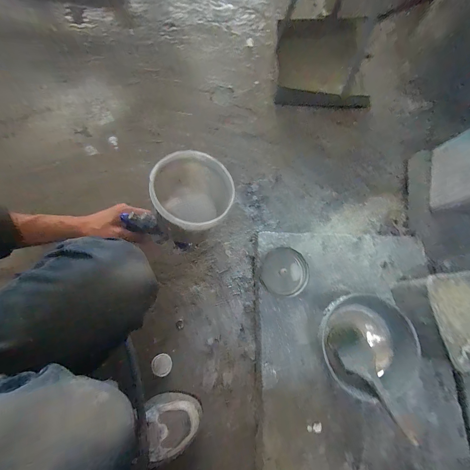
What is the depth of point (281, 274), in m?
0.486
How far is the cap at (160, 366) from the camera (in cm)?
51.6
